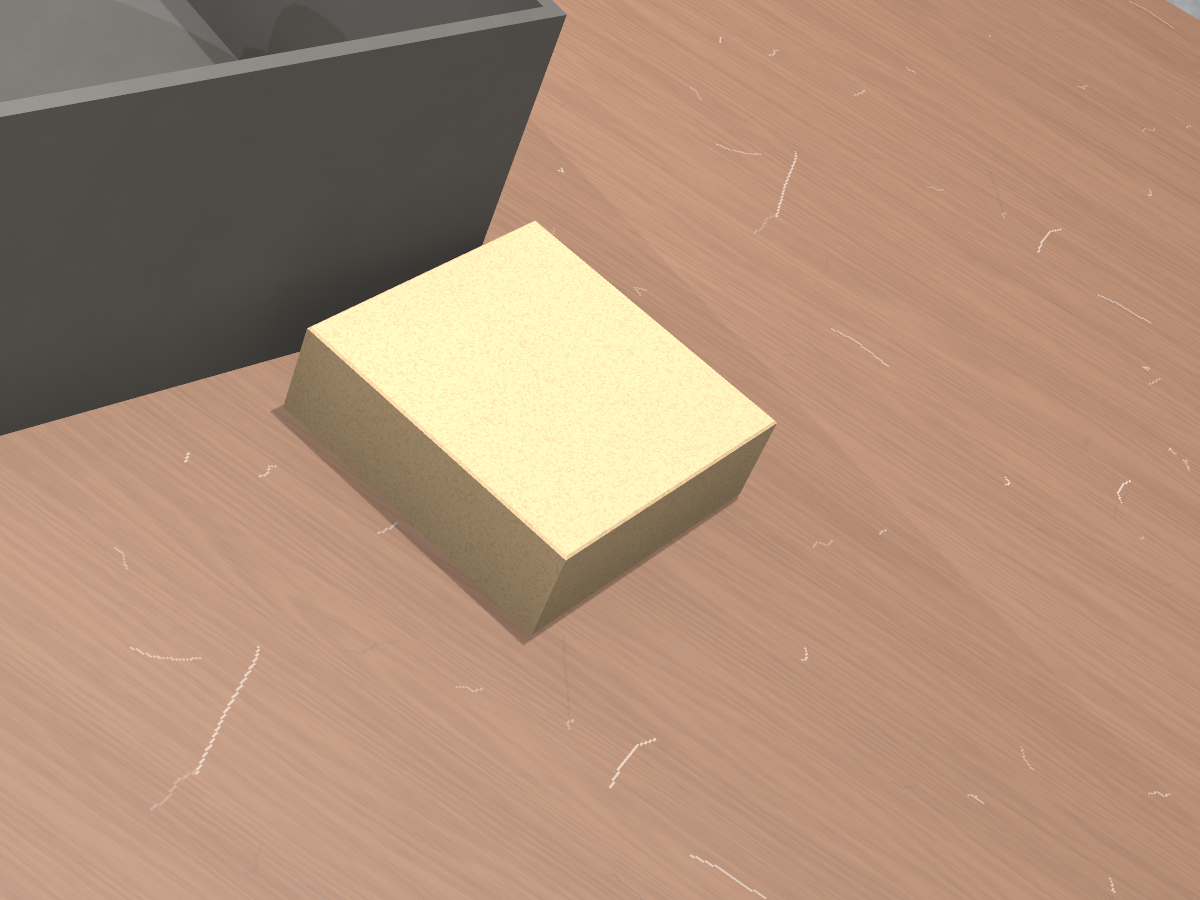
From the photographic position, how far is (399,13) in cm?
69.6

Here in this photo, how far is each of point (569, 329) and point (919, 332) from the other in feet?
0.573

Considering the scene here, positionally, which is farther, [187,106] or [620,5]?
[620,5]

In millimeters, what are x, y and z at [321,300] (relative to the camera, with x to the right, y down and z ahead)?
(-87, -47, 670)

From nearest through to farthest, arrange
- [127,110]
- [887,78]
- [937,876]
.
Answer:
[127,110] → [937,876] → [887,78]

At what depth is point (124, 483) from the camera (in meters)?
0.621

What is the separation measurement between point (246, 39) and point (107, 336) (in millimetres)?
190

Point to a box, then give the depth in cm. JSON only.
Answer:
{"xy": [527, 420], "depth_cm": 64.1}

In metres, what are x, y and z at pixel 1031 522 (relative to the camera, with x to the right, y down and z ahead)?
(0.148, 0.025, 0.739)

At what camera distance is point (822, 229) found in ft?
2.698

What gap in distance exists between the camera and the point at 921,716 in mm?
657

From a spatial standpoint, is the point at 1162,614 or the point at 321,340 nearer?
the point at 321,340

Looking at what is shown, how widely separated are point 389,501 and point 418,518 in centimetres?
1.2

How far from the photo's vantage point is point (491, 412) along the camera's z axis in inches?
25.13

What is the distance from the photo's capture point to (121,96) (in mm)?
550

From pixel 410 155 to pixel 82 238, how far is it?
4.33 inches

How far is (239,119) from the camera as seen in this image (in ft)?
1.919

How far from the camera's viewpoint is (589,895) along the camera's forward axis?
1.874 feet
